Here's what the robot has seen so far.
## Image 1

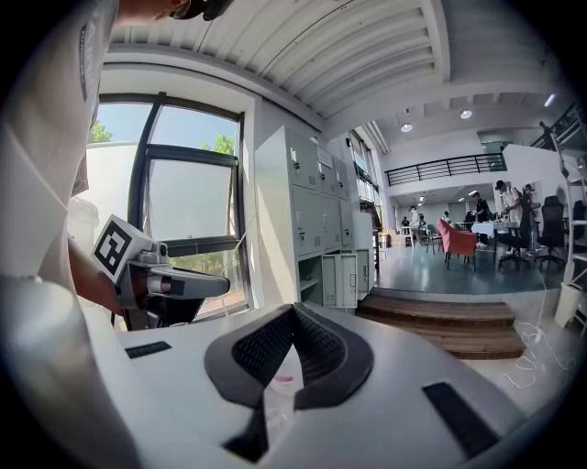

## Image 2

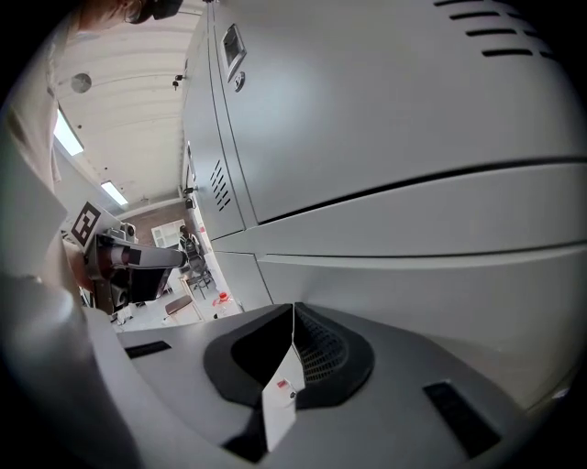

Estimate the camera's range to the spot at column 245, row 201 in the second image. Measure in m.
~0.135 m
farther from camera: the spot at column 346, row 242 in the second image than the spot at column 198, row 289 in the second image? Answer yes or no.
no
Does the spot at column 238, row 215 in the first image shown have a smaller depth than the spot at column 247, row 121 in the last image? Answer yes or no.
no
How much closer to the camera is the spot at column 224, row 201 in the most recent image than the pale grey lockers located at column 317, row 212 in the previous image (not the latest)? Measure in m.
0.787 m
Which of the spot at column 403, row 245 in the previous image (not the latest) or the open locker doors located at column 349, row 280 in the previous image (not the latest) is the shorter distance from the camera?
the open locker doors located at column 349, row 280 in the previous image (not the latest)
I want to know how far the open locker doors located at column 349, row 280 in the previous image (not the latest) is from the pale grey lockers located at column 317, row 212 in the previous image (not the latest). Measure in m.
~0.546 m
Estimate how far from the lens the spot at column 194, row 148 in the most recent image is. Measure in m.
~0.238 m
